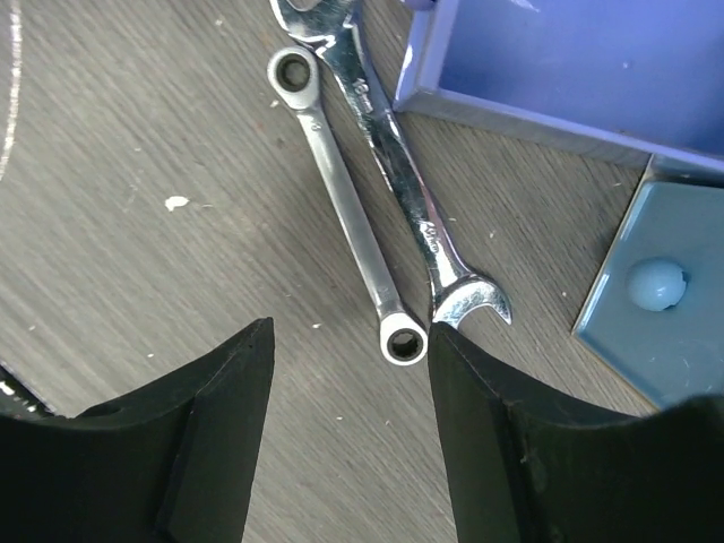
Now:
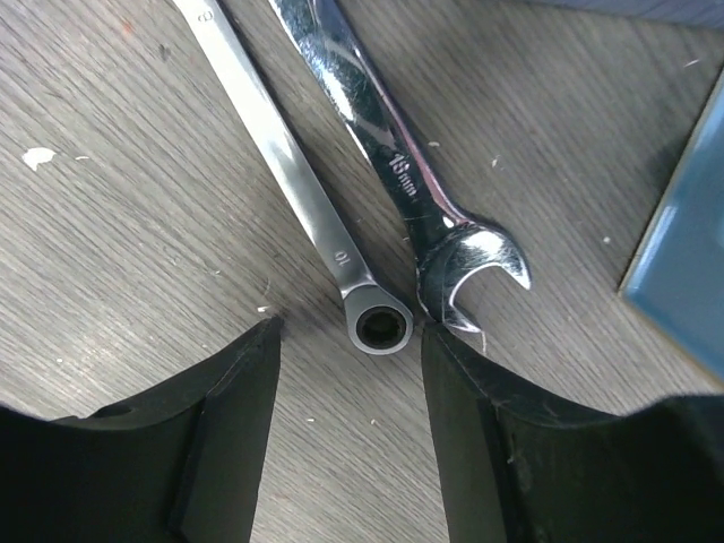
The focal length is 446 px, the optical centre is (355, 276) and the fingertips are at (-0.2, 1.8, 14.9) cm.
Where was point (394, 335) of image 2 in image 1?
[413, 351]
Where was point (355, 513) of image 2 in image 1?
[363, 503]
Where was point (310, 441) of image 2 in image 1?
[336, 436]
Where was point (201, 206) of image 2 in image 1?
[286, 247]
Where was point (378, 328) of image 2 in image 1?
[402, 345]
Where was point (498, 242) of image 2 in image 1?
[491, 289]
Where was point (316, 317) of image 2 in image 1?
[355, 335]
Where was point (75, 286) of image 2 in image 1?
[178, 298]
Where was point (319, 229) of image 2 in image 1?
[370, 271]
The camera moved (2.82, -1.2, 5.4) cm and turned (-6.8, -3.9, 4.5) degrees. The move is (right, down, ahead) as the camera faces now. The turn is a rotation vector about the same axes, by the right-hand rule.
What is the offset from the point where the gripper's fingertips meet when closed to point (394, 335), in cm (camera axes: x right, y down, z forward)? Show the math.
Match in image 1: (413, 351)
Lens distortion: small
With the camera's turn undone = (413, 351) rotated by (6.8, 3.9, -4.5) degrees = (447, 292)
Shift in x = 447 - 394 = 53 px
Pixels from centre = 447 - 355 = 92 px
Depth = (focal length × move right - pixels from centre × move ahead) / shift = (446 × 2.82 - 92 × 5.4) / 53 = (1257.72 - 496.8) / 53 = 760.92 / 53 = 14.4 cm
Right of the camera = (x - centre x) × depth / focal length = (394 - 355) × 14.4 / 446 = 1.3 cm
Down from the camera = (y - centre y) × depth / focal length = (335 - 276) × 14.4 / 446 = 1.9 cm
From the fingertips = (right, down, depth) - fingertips = (1.3, 1.9, 14.4) - (-0.2, 1.8, 14.9) = (1.5, 0.1, -0.5) cm
Between the fingers? yes
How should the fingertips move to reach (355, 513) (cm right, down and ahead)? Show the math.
Match in image 1: (363, 503)
Lens distortion: small
With the camera's turn undone = (363, 503) rotated by (6.8, 3.9, -4.5) degrees = (407, 438)
Shift in y = 438 - 513 = -75 px
Pixels from centre = 438 - 276 = 162 px
Depth = (focal length × move down - pixels from centre × move ahead) / shift = (446 × (-1.2) - 162 × 5.4) / (-75) = (-535.2 - 874.8) / (-75) = -1410 / (-75) = 18.8 cm
Right of the camera = (x - centre x) × depth / focal length = (355 - 355) × 18.8 / 446 = 0.0 cm
Down from the camera = (y - centre y) × depth / focal length = (513 - 276) × 18.8 / 446 = 10.0 cm
From the fingertips = (right, down, depth) - fingertips = (0.0, 10.0, 18.8) - (-0.2, 1.8, 14.9) = (0.2, 8.2, 3.9) cm
Between the fingers? no
